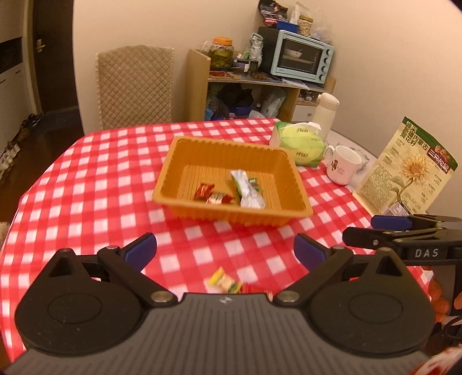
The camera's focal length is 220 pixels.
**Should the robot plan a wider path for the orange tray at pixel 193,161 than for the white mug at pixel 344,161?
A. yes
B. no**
A. yes

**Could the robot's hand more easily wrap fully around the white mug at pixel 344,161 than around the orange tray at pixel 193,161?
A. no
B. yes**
B. yes

